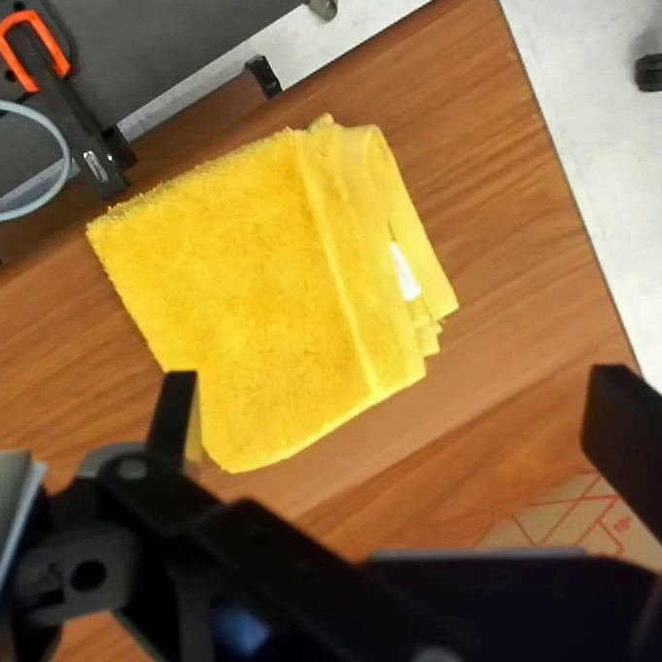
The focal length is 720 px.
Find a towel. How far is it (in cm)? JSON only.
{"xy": [272, 292], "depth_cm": 41.4}
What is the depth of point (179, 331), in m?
0.422
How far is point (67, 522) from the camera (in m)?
0.110
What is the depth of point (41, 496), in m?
0.108
